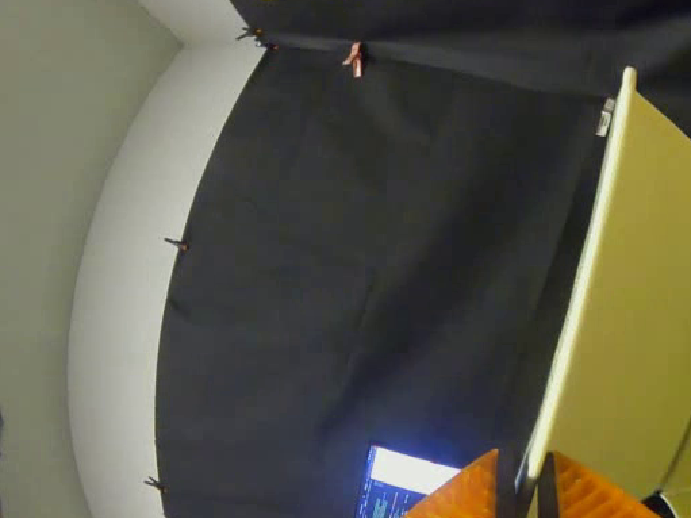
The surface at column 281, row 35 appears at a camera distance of 1.41 metres.
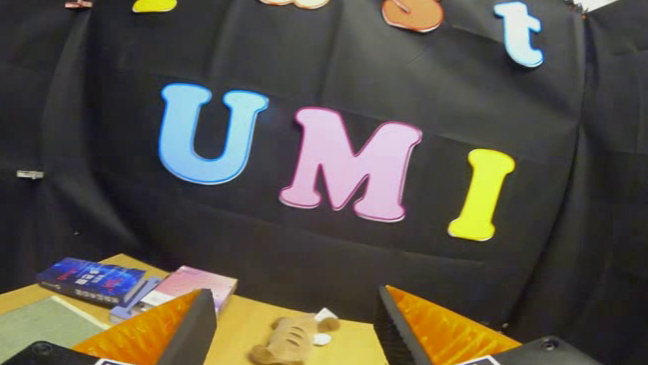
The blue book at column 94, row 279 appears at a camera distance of 0.61 metres.
